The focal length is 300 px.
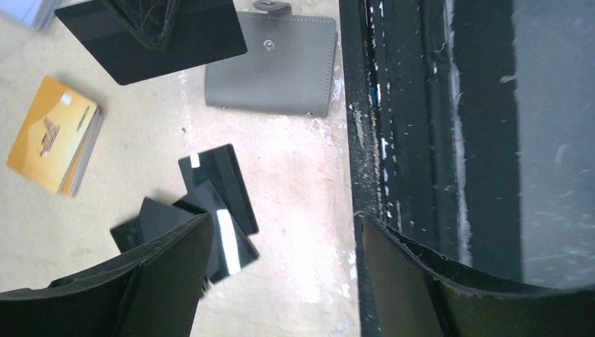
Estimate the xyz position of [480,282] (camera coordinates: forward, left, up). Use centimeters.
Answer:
(6.8, -4.1, -2.5)

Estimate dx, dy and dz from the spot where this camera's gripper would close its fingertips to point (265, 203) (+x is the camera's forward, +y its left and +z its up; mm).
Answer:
(125, 25, -5)

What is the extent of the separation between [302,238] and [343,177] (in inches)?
2.62

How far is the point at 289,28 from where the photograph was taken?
25.0 centimetres

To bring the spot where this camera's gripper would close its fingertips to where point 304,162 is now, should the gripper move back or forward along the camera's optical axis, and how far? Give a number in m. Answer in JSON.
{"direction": "forward", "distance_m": 0.120}

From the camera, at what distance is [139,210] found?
10.58 inches

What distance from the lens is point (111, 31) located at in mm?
159

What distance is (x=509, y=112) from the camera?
0.244 m

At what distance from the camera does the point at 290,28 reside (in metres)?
0.250

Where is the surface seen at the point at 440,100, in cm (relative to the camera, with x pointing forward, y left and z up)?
(24.9, -11.5, 5.8)

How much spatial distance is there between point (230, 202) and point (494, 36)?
0.261 meters

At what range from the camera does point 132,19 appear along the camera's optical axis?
0.151 meters

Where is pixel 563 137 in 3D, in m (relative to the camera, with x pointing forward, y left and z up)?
(0.243, -0.212, 0.028)

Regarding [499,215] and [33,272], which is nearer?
[499,215]

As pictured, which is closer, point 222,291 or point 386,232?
point 386,232

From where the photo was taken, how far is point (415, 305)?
8.0 cm

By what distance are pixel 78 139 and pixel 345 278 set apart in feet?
0.888

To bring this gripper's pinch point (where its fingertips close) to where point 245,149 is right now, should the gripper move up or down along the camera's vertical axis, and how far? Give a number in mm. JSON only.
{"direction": "up", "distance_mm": 44}

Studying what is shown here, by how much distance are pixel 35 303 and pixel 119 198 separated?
10.54 inches

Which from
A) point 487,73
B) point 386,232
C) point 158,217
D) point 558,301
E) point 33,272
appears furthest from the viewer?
point 33,272

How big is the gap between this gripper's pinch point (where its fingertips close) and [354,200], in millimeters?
132

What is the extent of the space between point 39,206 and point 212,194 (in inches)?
6.85

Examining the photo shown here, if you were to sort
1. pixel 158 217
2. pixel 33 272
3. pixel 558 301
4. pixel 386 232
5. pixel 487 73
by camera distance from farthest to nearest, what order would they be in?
pixel 33 272, pixel 158 217, pixel 487 73, pixel 386 232, pixel 558 301

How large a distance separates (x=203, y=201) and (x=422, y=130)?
0.667ft

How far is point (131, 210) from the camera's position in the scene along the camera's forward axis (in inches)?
11.13

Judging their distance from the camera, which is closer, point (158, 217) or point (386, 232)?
point (386, 232)

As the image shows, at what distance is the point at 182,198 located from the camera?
0.909 ft
